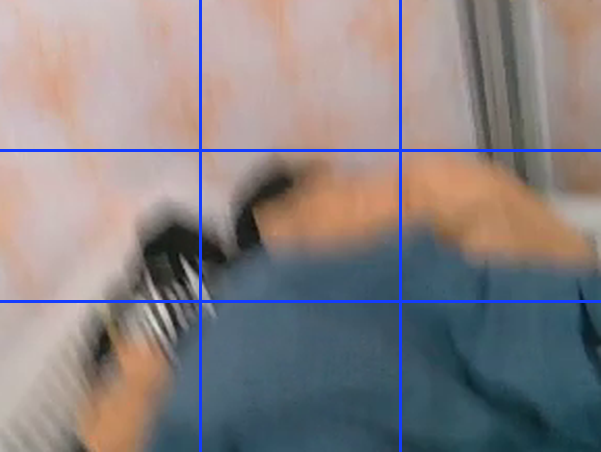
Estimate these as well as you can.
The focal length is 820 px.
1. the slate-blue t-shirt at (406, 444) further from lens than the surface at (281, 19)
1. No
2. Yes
1.
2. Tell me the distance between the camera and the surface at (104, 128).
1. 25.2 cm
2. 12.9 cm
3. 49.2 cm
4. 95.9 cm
3.
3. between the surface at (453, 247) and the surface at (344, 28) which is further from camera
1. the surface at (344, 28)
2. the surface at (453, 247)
1.
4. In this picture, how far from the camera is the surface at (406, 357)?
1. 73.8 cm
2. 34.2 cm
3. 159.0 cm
2.
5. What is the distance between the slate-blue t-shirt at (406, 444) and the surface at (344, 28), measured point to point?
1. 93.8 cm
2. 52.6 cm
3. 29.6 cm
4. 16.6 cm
3.
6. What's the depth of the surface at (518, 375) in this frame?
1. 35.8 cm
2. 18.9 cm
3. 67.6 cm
1.
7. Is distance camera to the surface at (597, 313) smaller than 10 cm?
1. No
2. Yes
1.
